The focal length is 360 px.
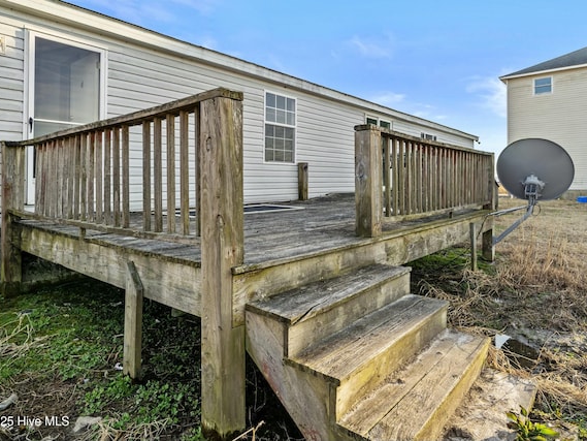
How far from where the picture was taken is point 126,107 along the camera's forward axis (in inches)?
200

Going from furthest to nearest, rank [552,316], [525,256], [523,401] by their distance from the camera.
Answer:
[525,256] → [552,316] → [523,401]

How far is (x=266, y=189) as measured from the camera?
7098 millimetres

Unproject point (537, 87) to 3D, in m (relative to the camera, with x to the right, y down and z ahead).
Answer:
(10.37, -5.64, 15.05)

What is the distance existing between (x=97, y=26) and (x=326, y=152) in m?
5.08

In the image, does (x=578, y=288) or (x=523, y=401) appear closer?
(x=523, y=401)

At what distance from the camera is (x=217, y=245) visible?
5.29 feet

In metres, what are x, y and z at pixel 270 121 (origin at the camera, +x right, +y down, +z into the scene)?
(-0.43, -1.91, 7.04)

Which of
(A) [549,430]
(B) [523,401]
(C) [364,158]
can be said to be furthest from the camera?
(C) [364,158]

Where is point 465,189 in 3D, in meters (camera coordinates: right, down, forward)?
(2.04, -0.37, 4.24)

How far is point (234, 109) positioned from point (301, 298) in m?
0.93

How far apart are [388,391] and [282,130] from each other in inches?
250

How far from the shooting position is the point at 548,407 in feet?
5.88

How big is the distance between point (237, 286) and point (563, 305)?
334 centimetres

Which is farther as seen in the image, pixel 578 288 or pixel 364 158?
pixel 578 288

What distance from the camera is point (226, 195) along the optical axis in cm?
160

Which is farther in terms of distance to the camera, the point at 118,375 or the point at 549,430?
the point at 118,375

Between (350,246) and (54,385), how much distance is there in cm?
197

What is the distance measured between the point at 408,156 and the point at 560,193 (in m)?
3.01

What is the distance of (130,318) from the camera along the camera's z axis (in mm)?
2252

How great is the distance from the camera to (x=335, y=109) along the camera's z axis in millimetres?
8570

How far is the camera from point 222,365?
163cm

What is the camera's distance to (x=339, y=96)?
838cm
